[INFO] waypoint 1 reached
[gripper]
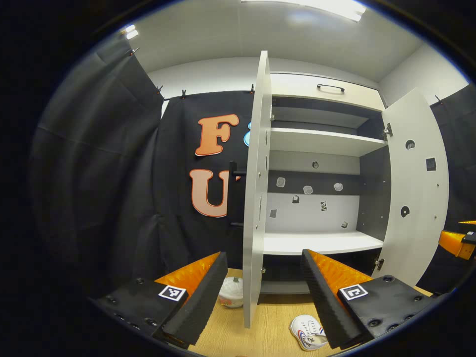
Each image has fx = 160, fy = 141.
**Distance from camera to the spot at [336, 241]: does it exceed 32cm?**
Yes.

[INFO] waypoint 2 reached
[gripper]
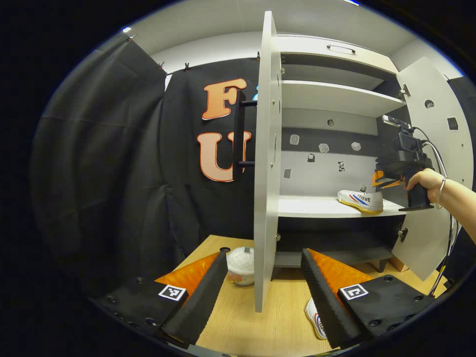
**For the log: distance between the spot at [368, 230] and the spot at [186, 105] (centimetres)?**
About 142.1cm.

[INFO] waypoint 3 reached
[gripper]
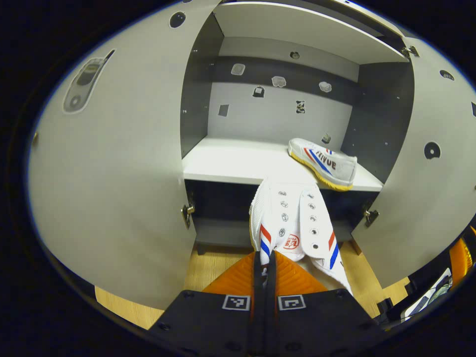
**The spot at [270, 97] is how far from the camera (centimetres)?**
About 44.7cm.

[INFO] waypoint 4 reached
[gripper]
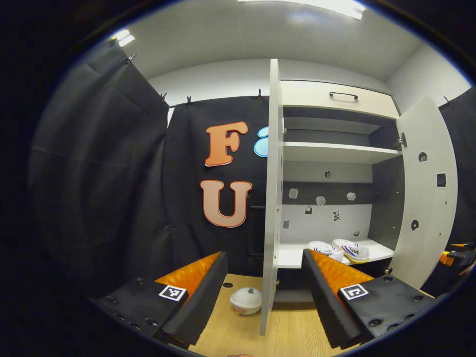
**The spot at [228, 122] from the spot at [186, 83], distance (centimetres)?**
About 88.1cm.

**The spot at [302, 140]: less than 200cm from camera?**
Yes.

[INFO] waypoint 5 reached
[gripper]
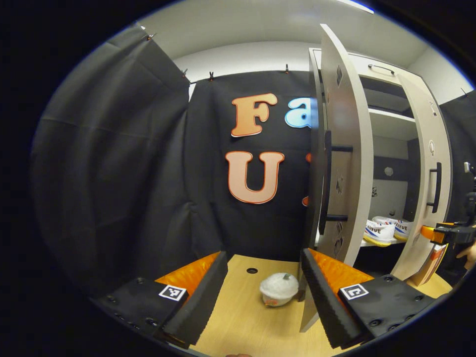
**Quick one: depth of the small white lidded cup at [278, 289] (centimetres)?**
About 36.8cm.

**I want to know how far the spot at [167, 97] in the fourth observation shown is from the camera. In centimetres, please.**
About 129.4cm.

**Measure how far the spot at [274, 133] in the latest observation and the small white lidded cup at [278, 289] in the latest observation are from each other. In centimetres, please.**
About 84.4cm.

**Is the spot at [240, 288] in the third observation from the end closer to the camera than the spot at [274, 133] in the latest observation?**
Yes.

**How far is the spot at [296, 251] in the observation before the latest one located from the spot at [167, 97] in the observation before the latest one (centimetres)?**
About 174.7cm.

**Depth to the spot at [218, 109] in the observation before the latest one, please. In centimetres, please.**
About 113.4cm.

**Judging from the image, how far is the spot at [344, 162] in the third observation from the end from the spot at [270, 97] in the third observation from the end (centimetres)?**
About 35.7cm.

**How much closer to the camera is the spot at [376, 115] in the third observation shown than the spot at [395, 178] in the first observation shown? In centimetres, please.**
5.2cm.

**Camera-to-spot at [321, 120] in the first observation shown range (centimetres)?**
About 68.9cm.

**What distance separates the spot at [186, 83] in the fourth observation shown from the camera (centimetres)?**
About 132.7cm.

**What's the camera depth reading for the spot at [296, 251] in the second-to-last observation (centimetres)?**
About 56.0cm.

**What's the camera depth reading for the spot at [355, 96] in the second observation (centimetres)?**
About 36.9cm.

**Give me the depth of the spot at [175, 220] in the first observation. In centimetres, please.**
About 101.6cm.

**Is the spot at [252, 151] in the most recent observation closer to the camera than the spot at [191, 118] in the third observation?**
No.

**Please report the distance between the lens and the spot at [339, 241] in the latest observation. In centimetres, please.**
About 18.0cm.

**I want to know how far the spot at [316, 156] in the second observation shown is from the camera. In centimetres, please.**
About 66.7cm.

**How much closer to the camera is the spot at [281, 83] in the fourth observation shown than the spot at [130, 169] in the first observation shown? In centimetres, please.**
25.6cm.

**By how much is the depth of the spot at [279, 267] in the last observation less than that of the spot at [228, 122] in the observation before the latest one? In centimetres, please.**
38.0cm.

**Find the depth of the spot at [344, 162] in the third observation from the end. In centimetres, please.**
About 22.6cm.

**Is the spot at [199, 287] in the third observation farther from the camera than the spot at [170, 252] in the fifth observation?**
No.

